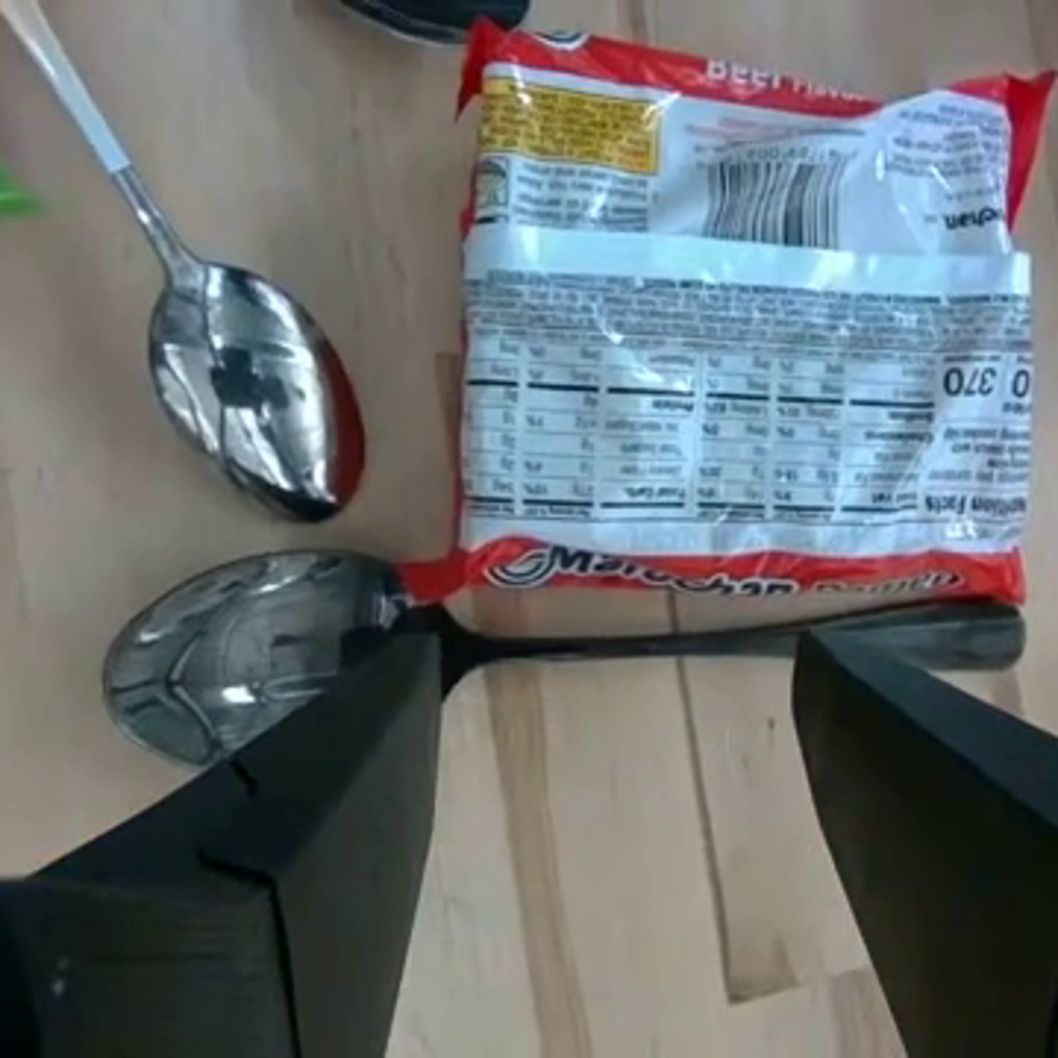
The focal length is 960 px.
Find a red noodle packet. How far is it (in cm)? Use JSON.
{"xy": [745, 327], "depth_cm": 18.8}
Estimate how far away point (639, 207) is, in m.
0.18
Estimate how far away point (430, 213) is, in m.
0.21
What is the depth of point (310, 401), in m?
0.19
